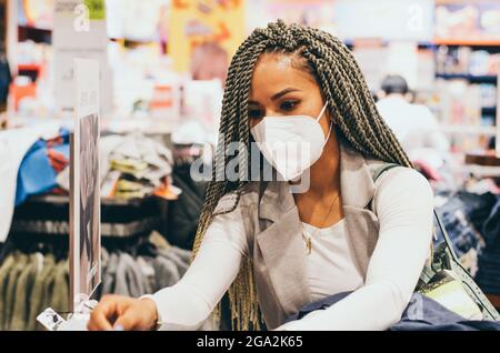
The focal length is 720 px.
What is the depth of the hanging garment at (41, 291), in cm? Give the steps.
Opposite edges: (47, 255), (37, 329)
Actual size ~ 33.7 cm
Size in pixels = sqrt((47 - 37)**2 + (329 - 255)**2) = 75 px
Depth = focal length * actual size / size in pixels = 720 * 33.7 / 75 = 323.5 cm
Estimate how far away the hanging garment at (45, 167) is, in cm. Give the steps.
Opposite edges: (59, 129), (22, 203)
Actual size ~ 36.1 cm
Size in pixels = sqrt((59 - 22)**2 + (203 - 129)**2) = 83 px
Depth = focal length * actual size / size in pixels = 720 * 36.1 / 83 = 313.2 cm
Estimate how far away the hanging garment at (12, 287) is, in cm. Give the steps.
Opposite edges: (12, 253), (12, 329)
Actual size ~ 34.4 cm
Size in pixels = 329 - 253 = 76 px
Depth = focal length * actual size / size in pixels = 720 * 34.4 / 76 = 325.9 cm
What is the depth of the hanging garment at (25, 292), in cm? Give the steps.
Opposite edges: (29, 255), (21, 329)
Actual size ~ 33.8 cm
Size in pixels = sqrt((29 - 21)**2 + (329 - 255)**2) = 74 px
Depth = focal length * actual size / size in pixels = 720 * 33.8 / 74 = 328.9 cm
